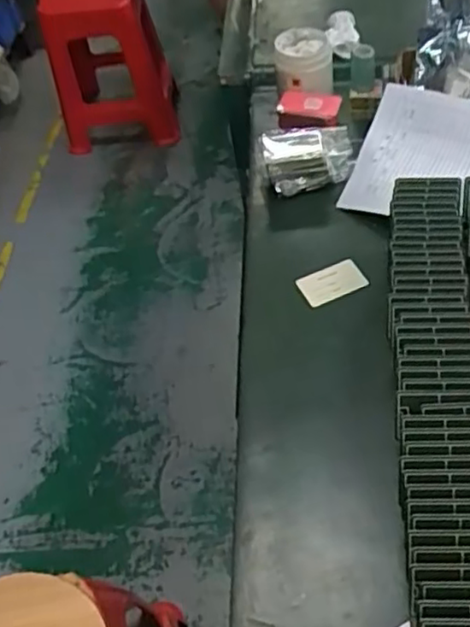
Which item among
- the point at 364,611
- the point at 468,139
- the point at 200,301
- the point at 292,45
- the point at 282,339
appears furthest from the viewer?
the point at 200,301

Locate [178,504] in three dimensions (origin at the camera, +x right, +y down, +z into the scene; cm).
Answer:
(-12.5, 44.5, 150.2)

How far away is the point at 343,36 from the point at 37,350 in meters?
1.191

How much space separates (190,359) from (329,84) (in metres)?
0.917

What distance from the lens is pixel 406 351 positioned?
636 millimetres

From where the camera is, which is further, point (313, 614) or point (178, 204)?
point (178, 204)

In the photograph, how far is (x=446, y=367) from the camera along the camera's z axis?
0.613m

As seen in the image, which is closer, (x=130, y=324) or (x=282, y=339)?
(x=282, y=339)

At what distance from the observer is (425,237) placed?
73.3cm

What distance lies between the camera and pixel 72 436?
5.472 ft

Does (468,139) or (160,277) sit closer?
(468,139)

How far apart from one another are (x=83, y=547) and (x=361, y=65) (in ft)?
3.796

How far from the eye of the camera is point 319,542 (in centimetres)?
63.1

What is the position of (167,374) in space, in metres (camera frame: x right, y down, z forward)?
(-0.172, 0.170, 1.778)

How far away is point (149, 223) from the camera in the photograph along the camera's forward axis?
7.274 ft

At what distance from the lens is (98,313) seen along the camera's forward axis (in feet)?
6.426

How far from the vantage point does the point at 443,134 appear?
3.039 feet

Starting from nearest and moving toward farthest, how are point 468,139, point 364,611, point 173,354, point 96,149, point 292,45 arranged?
point 364,611 < point 468,139 < point 292,45 < point 173,354 < point 96,149

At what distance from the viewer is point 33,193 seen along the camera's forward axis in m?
2.388

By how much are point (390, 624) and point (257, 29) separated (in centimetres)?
112.6

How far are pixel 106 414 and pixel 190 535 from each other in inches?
16.17

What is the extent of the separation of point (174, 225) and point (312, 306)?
1.407 metres

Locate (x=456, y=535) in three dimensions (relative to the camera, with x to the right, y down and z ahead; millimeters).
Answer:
(185, 186, 506)
